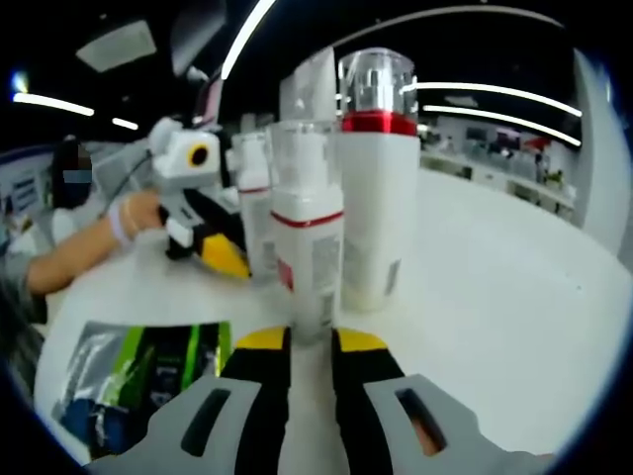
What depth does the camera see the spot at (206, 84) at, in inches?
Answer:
24.6
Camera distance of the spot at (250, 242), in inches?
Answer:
6.3
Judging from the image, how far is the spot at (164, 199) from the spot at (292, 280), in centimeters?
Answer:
18.2
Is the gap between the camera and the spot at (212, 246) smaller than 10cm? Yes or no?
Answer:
No.
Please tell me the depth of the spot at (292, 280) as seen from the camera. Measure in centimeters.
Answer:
10.3
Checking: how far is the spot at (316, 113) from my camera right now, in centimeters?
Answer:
13.5
